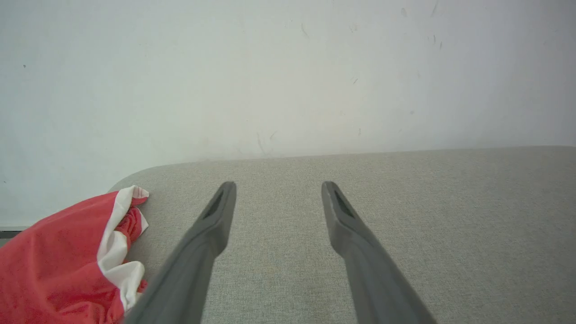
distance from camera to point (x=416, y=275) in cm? I'd say 22 cm.
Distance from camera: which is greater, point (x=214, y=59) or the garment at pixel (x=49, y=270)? I think point (x=214, y=59).
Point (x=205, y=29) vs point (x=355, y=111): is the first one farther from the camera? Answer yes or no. No.
